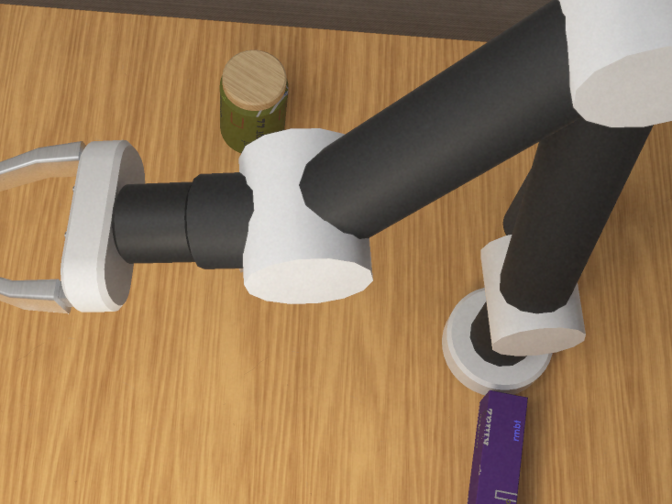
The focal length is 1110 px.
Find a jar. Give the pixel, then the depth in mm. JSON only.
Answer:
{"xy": [252, 98], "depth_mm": 1096}

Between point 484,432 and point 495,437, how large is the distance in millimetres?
11

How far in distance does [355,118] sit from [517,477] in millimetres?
428

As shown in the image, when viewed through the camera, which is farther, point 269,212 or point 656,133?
point 656,133

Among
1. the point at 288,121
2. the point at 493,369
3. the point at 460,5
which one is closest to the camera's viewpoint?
the point at 493,369

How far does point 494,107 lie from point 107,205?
26.9 centimetres

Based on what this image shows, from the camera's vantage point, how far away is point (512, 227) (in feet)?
3.808

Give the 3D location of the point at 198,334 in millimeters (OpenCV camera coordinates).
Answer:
(-138, 83, 1115)

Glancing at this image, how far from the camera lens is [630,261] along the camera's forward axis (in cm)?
118.8

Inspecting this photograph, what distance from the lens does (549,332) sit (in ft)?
3.125

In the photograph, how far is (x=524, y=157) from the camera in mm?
1225

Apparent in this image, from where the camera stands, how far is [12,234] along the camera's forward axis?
113.7 centimetres

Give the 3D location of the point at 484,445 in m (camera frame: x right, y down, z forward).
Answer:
(0.140, 0.183, 1.050)

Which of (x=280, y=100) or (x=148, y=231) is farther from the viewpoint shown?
(x=280, y=100)

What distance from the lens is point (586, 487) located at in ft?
3.581

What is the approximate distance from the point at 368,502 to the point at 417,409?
0.346 ft

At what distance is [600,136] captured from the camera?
25.58 inches

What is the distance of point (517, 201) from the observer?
1.127m
